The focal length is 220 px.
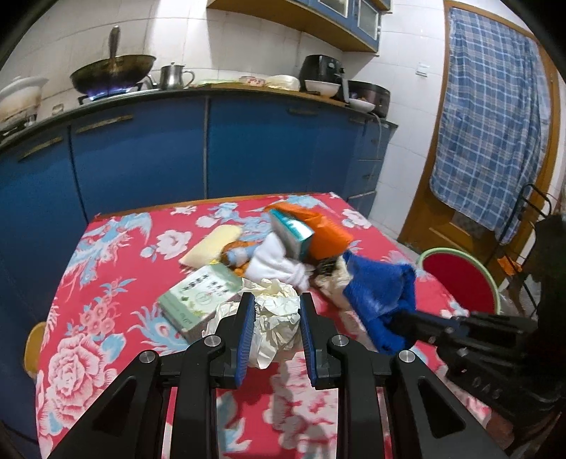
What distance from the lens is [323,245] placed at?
23.0 centimetres

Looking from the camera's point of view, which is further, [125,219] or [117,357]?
[125,219]

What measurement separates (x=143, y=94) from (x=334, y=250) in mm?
539

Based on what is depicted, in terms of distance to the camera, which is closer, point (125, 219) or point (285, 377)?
point (285, 377)

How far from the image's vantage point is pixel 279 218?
8.87 inches

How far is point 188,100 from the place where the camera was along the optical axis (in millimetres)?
471

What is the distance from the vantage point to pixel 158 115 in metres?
0.439

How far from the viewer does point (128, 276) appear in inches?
9.30

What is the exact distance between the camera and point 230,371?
6.3 centimetres

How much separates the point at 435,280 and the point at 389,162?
4.273 ft

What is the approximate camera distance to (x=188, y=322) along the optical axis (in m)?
0.175

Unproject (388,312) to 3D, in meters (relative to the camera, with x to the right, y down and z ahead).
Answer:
(0.080, 0.062, 0.144)

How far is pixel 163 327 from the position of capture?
18.8 cm

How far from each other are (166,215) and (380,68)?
64.26 inches

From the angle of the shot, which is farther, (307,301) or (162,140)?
(162,140)

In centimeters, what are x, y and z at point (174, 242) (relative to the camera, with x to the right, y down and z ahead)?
(-16.8, 1.9, 30.9)

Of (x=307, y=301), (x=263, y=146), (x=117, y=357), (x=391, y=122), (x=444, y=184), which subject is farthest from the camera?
(x=391, y=122)

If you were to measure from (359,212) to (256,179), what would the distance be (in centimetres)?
93.2

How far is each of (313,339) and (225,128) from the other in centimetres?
64.1

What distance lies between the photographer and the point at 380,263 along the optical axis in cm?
16.6

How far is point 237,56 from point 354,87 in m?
0.691

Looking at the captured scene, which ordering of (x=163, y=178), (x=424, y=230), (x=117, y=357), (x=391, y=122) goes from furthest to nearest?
(x=424, y=230) > (x=391, y=122) > (x=163, y=178) > (x=117, y=357)

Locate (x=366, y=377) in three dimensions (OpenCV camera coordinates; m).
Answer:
(0.028, 0.048, 0.056)
